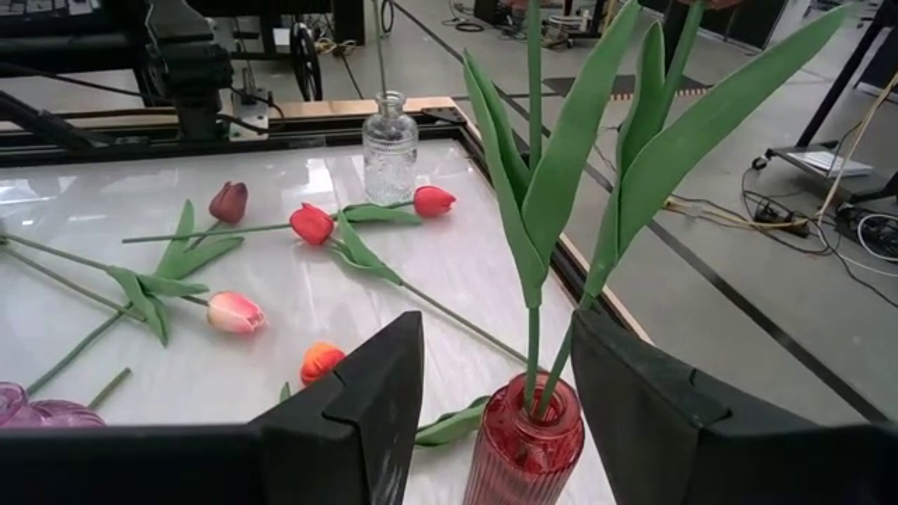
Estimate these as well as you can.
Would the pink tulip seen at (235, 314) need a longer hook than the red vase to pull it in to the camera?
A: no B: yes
B
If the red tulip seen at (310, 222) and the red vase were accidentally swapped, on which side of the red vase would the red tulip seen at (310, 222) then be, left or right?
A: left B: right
B
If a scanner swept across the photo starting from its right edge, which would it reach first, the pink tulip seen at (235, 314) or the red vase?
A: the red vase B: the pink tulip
A
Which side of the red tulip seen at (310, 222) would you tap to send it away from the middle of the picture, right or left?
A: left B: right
B
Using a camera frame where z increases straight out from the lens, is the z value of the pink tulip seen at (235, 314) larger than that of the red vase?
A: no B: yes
B
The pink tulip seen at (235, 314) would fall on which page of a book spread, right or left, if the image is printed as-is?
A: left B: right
A
